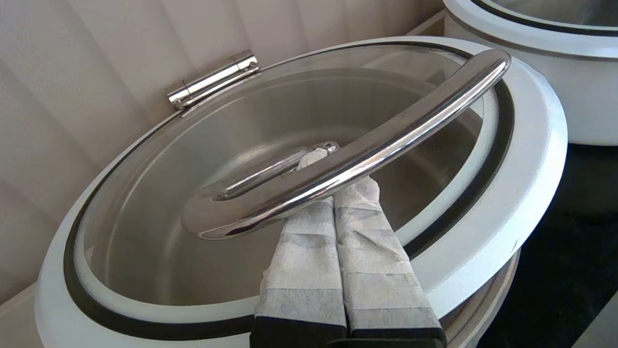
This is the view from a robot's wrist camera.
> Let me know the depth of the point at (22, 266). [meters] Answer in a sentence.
The point at (22, 266) has a depth from the camera of 0.403 m.
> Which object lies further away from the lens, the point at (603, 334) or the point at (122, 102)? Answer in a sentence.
Of the point at (603, 334) and the point at (122, 102), the camera is farther from the point at (122, 102).
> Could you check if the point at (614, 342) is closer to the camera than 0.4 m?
Yes
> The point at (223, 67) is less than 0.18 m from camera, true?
No
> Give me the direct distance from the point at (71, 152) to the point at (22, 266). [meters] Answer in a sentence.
The point at (71, 152) and the point at (22, 266) are 0.151 m apart.
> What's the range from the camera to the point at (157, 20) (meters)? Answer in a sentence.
Along the camera's viewing axis, the point at (157, 20) is 0.383 m out.
